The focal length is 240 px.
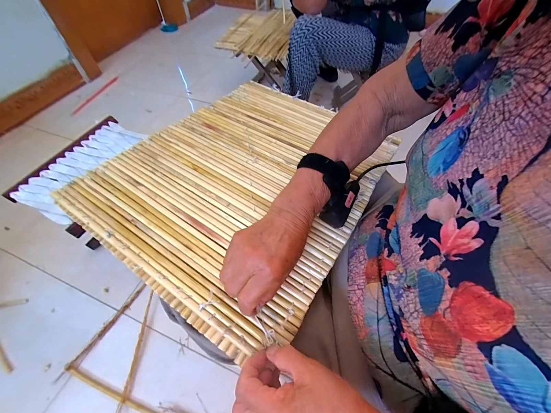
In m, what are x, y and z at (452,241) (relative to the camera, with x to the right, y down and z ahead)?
(0.136, 0.027, 0.182)

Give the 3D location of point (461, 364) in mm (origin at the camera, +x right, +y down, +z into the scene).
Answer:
(123, 105, 157)

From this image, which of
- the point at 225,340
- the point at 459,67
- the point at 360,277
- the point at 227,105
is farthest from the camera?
the point at 227,105

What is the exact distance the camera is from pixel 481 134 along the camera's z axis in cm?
17.4

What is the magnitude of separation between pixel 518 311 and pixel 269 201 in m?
0.273

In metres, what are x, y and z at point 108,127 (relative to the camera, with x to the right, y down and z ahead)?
(-0.453, -0.215, 0.643)

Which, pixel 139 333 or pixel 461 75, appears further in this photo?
pixel 139 333

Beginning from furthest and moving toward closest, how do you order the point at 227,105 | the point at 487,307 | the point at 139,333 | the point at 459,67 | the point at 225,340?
1. the point at 139,333
2. the point at 227,105
3. the point at 225,340
4. the point at 459,67
5. the point at 487,307

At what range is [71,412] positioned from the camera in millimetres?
533

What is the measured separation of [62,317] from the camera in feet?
2.118

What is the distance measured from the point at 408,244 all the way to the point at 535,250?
3.72 inches

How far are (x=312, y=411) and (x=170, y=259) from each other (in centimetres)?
21.7

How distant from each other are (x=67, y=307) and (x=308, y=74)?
103.2cm

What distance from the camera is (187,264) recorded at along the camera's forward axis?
0.294 metres

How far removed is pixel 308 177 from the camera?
28.6 cm

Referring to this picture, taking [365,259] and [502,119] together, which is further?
[365,259]

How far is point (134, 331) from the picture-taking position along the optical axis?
0.625 m

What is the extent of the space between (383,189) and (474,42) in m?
0.255

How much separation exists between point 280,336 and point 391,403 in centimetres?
12.8

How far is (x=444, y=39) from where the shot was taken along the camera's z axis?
212 mm

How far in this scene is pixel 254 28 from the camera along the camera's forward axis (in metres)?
0.998

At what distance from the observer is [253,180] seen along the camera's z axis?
0.376 meters

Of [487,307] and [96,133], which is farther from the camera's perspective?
[96,133]
